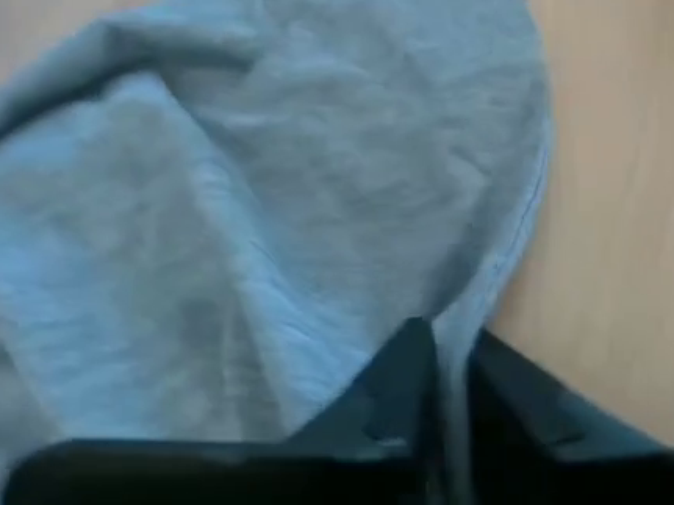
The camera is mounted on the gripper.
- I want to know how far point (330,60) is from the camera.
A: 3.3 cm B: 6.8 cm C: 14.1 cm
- C
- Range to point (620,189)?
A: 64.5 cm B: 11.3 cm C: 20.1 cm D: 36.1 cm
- B
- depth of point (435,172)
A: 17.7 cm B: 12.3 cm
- B
